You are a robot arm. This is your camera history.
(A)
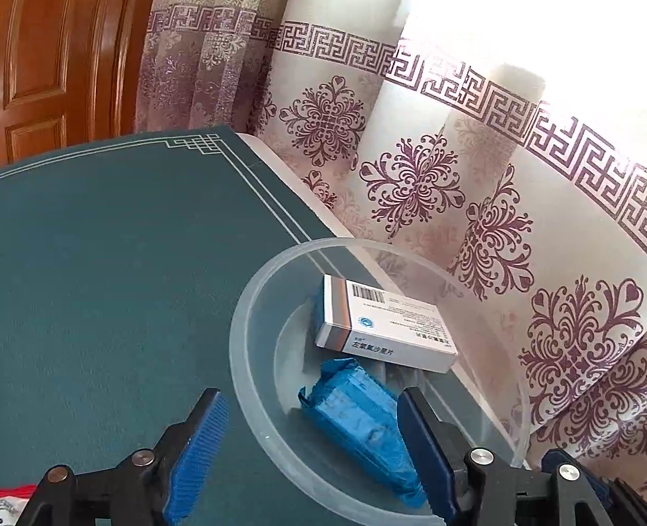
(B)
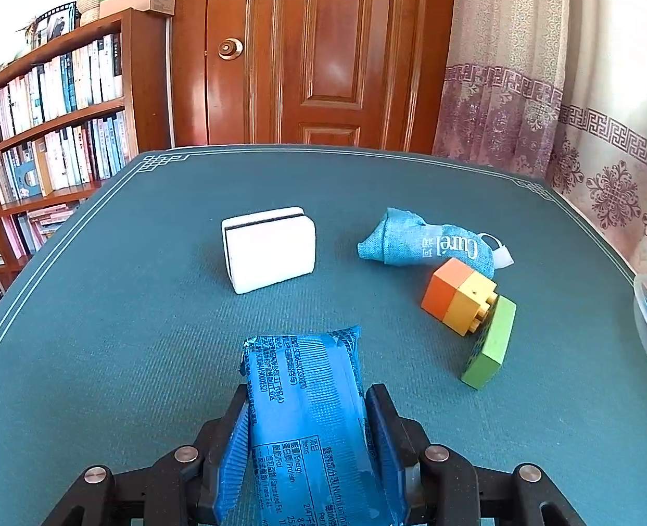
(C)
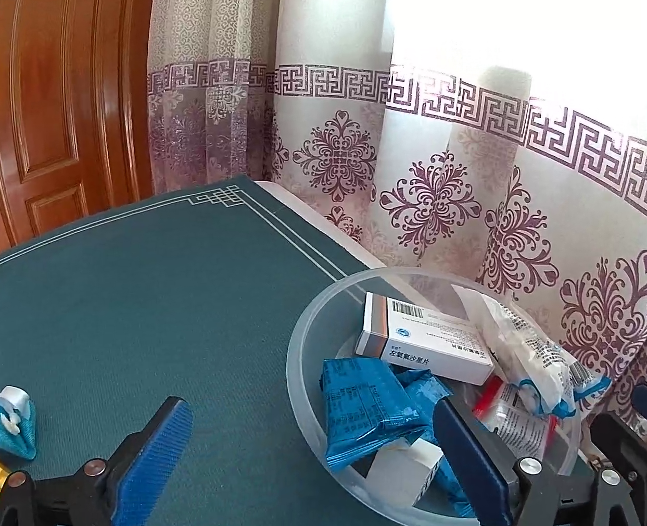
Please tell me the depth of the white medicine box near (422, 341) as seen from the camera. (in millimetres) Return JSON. {"estimate_mm": 207}
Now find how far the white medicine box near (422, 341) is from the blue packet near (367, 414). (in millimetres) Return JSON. {"estimate_mm": 88}
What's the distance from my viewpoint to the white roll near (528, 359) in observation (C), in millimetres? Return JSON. {"estimate_mm": 169}
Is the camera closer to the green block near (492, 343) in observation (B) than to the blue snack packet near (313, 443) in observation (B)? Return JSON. {"estimate": false}
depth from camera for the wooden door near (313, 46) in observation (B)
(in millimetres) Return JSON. {"estimate_mm": 799}
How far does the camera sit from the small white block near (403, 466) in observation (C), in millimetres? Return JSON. {"estimate_mm": 130}
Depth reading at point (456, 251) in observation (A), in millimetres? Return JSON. {"estimate_mm": 351}
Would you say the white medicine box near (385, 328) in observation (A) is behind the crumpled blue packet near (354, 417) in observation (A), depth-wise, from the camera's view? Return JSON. {"estimate": true}
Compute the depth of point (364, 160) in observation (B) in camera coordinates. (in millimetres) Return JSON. {"estimate_mm": 460}
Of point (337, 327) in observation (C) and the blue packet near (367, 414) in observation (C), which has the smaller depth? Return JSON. {"estimate": "blue packet near (367, 414) in observation (C)"}
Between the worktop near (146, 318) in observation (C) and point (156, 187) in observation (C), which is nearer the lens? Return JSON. {"estimate": "worktop near (146, 318) in observation (C)"}
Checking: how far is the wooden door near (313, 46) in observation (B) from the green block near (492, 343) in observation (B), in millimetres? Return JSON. {"estimate_mm": 953}
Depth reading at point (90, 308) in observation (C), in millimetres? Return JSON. {"estimate_mm": 241}
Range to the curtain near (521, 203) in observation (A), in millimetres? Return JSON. {"estimate_mm": 227}
